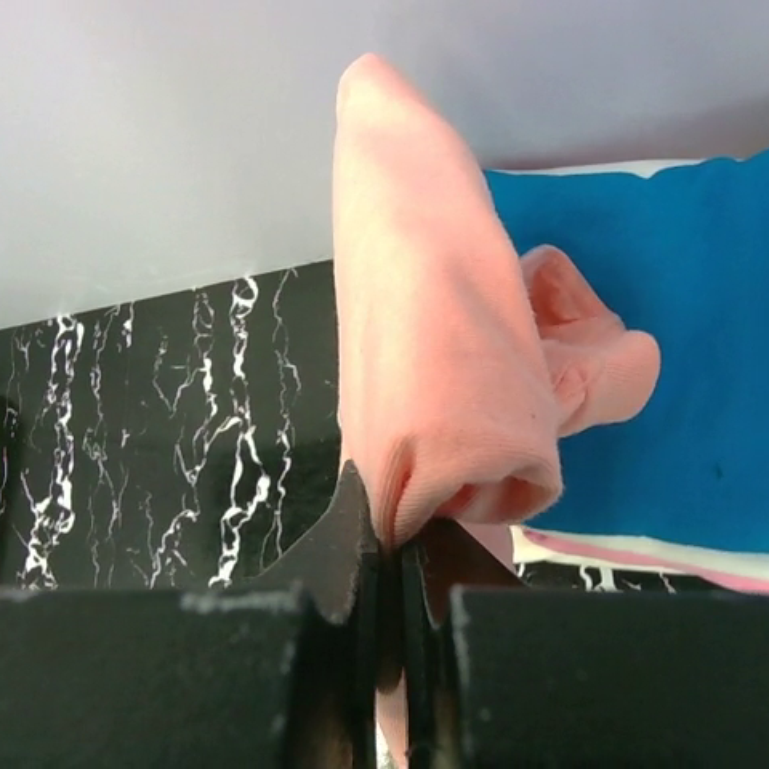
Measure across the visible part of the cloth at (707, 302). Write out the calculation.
Real size ~ 19.0 cm
Edges: (693, 165), (734, 552)
Size in pixels = sqrt((734 - 693)**2 + (552 - 165)**2) = 389 px
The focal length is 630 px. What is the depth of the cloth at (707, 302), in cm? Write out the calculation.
Depth = focal length * real size / size in pixels = 630 * 19.0 / 389 = 30.8 cm
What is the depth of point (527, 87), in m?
0.313
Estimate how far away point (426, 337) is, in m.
0.116
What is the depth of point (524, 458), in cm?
11.0
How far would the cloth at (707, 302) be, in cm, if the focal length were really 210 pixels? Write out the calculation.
Depth = focal length * real size / size in pixels = 210 * 19.0 / 389 = 10.3 cm
